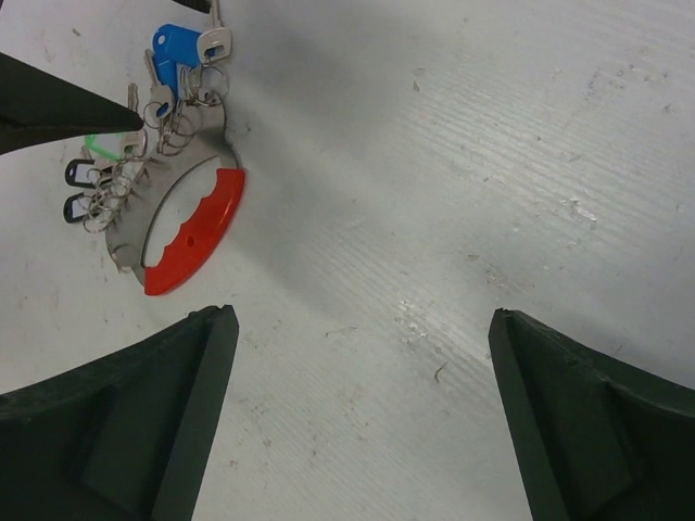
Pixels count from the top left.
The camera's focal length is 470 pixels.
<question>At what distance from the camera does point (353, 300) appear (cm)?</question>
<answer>About 24.9cm.</answer>
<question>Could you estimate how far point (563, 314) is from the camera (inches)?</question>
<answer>Depth: 7.6in.</answer>
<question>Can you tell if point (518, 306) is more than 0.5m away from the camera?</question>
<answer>no</answer>
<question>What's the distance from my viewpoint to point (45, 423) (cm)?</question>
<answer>Approximately 6.5cm.</answer>
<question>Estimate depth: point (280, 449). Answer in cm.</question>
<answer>About 27.9cm.</answer>
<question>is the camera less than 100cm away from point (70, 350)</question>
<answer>yes</answer>
